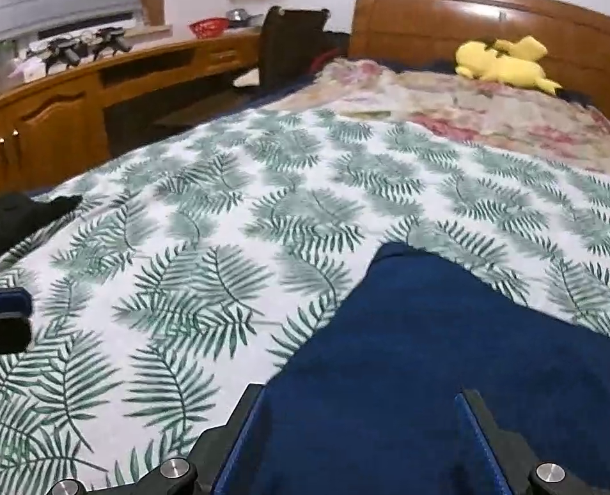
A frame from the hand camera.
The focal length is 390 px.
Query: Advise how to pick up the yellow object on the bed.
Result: Grip it gently around its body, since it looks soft and could be squashed.
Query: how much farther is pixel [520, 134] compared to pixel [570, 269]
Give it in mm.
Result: 565
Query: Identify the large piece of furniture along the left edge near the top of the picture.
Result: It is a brown wooden desk or cabinet with a curved front.
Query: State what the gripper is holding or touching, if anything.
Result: Possibly touching dark blue fabric
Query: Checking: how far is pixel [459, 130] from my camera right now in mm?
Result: 973
